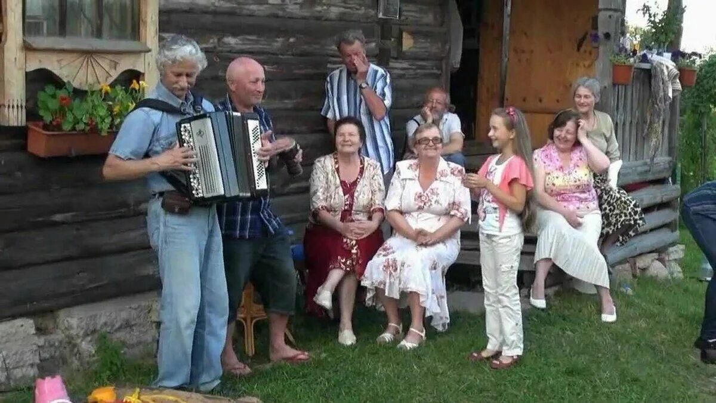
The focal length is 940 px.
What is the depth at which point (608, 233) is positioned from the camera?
6.99m

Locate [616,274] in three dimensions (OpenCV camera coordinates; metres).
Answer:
(2.29, 0.64, 8.35)

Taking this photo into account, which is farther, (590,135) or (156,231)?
(590,135)

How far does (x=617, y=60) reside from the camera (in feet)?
24.7

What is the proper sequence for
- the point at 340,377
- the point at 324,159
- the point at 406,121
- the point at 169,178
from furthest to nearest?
the point at 406,121 > the point at 324,159 > the point at 340,377 > the point at 169,178

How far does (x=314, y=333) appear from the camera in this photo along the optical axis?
233 inches

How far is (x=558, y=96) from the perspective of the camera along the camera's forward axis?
9.27m

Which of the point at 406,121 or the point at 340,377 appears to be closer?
the point at 340,377

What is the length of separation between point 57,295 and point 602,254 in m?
3.90

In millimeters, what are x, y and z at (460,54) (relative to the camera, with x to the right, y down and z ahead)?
(875, -1255, 8062)

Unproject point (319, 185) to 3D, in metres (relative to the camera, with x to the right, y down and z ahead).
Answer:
(-0.24, -0.10, 5.81)

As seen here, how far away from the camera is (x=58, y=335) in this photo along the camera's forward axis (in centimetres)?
491

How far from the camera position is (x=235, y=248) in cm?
491

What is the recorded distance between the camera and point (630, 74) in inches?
301

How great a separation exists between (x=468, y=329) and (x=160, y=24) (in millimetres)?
2691

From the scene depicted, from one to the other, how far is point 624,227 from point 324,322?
243 centimetres

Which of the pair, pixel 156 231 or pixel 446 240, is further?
pixel 446 240

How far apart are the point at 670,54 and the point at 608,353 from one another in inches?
160

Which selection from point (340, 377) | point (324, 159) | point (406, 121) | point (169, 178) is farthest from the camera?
point (406, 121)

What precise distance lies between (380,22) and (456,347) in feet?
8.58

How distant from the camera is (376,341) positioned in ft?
18.7

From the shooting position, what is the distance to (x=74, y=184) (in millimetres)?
4852

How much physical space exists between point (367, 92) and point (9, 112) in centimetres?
251
